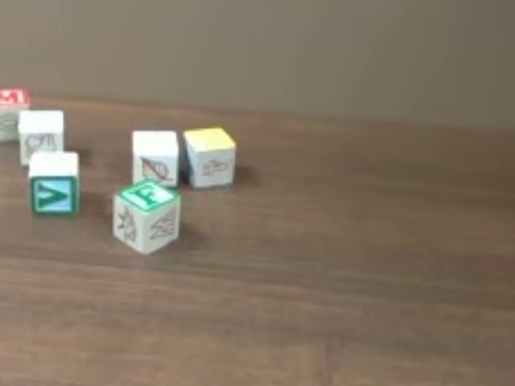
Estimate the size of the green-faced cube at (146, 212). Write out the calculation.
Physical span ≈ 4.2 cm
Opposite edges: (146, 181), (146, 251)
Apparent span = 251 − 181 = 70 px
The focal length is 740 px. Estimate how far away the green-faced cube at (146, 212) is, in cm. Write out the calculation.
Distance from the camera = focal length × physical span ÷ apparent span = 740 × 4.2 ÷ 70 = 44.4 cm
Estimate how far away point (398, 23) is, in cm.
60.8
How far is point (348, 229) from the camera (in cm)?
48.0
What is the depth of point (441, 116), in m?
0.64
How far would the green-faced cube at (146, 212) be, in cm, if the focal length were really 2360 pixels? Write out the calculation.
Distance from the camera = focal length × physical span ÷ apparent span = 2360 × 4.2 ÷ 70 = 141.6 cm
